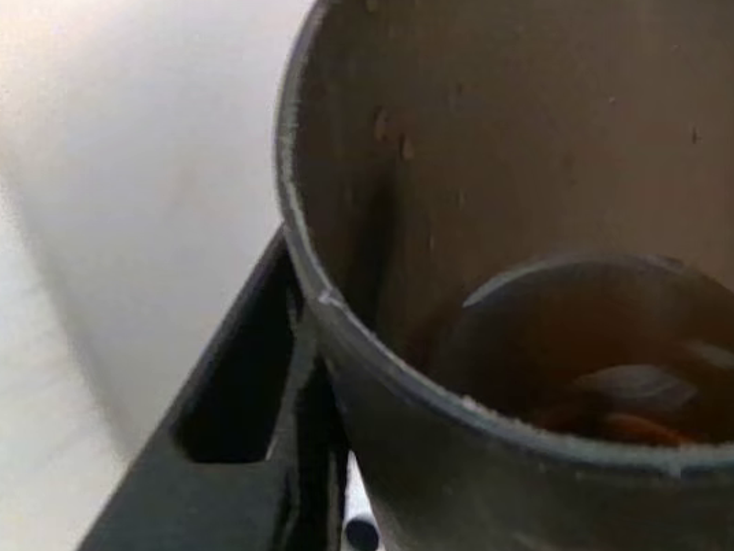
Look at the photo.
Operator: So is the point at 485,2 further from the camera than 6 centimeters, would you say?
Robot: Yes
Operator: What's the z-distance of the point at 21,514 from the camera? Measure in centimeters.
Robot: Approximately 15.2 centimeters
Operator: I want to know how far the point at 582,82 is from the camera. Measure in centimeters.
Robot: Approximately 10.6 centimeters
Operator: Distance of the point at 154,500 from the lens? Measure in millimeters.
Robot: Approximately 67 millimeters
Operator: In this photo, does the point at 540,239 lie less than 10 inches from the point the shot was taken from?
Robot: Yes
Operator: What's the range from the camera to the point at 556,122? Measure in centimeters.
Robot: Approximately 11.0 centimeters
